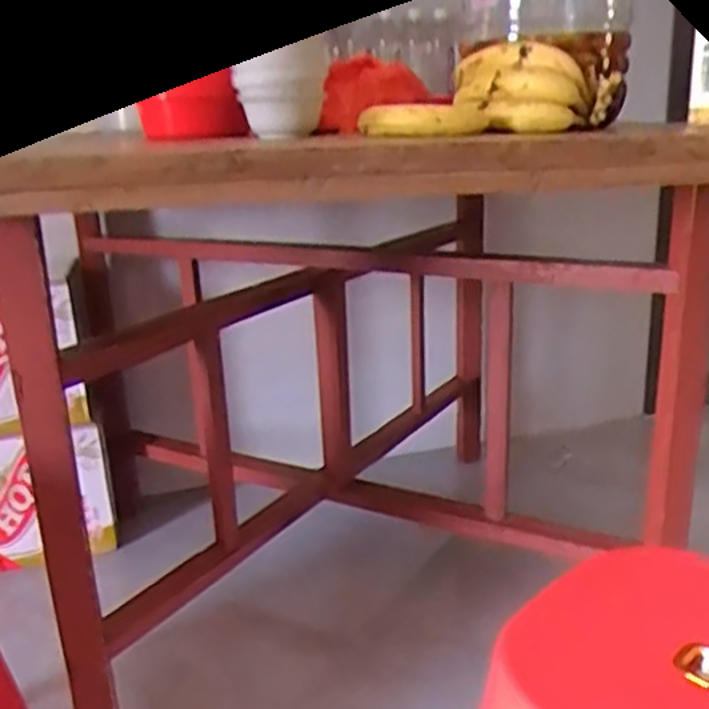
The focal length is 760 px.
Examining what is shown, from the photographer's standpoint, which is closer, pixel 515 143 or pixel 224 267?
pixel 515 143

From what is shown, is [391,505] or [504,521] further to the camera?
[391,505]

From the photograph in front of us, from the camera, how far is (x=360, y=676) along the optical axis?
1.333 metres

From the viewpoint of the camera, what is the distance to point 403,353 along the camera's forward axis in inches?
64.44

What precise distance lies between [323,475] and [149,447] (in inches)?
15.89

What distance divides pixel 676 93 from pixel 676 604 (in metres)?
1.717

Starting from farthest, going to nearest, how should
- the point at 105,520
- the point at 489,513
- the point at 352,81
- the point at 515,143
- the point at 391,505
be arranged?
the point at 105,520 > the point at 391,505 > the point at 489,513 > the point at 352,81 > the point at 515,143

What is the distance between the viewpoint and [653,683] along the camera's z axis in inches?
23.19

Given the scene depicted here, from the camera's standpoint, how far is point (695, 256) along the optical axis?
3.282 ft

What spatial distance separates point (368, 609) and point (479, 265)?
2.818ft

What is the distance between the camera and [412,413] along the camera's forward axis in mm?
1715

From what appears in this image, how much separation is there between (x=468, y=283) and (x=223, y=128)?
656 mm

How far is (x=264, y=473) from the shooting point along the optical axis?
5.243 ft

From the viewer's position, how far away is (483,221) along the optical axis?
1766 mm

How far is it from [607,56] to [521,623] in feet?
2.444

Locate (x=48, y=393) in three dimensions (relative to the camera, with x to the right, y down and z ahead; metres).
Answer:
(-0.355, 0.046, 0.881)

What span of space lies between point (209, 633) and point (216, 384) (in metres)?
0.614

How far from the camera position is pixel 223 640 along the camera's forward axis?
1478mm

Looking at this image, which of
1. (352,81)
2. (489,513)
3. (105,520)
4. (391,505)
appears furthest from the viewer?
(105,520)

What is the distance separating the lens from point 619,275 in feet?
3.536

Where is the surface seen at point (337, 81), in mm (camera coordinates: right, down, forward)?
(-22, -364, 1014)

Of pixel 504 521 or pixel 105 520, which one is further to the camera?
pixel 105 520

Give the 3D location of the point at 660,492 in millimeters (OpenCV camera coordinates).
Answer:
(439, 198, 1089)
